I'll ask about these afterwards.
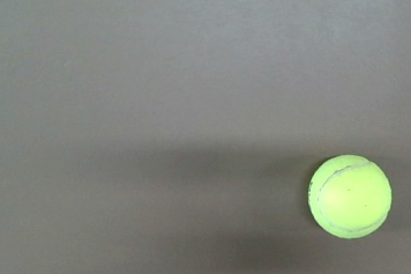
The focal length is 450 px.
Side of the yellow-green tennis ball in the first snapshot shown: right.
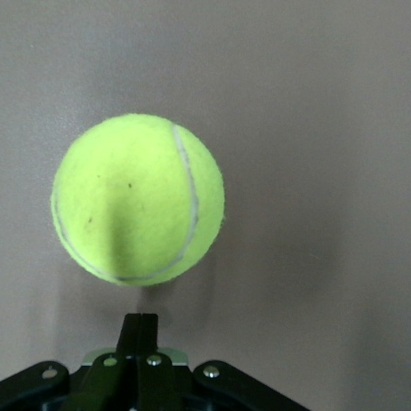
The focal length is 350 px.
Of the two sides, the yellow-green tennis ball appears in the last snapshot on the left.
